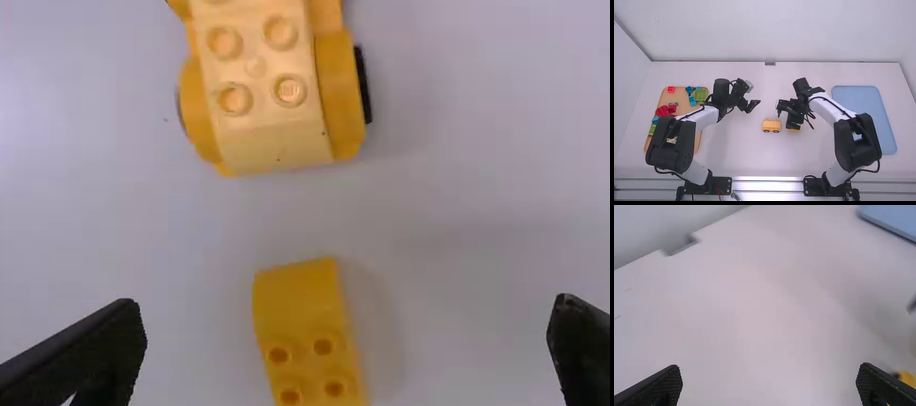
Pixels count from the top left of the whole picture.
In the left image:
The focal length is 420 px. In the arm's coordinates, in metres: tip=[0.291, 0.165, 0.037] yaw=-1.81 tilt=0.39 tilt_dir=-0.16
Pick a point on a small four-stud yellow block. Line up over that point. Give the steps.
Small four-stud yellow block: at (311, 335)
Spot straight below the gripper: (351, 241)
Offset right in the picture ≈ -0.014 m
Offset up in the picture ≈ -0.028 m
Picture right, in the arm's axes = (cos(yaw), sin(yaw)) = (cos(-1.81), sin(-1.81)) = (-0.237, -0.972)
Picture up, in the arm's axes = (-sin(yaw), cos(yaw)) = (0.972, -0.237)
Move = offset right × picture right + offset up × picture up = -0.014 × (-0.237, -0.972) + (-0.028) × (0.972, -0.237) = (-0.024, 0.020) m
Goal = tip + move = (0.291, 0.165) + (-0.024, 0.020) = (0.267, 0.185) m
Length of the move = √((-0.024)² + 0.020²) = 0.031 m
Lined up to begin with (within 0.02 m)? 0.031 ≥ 0.02, so no
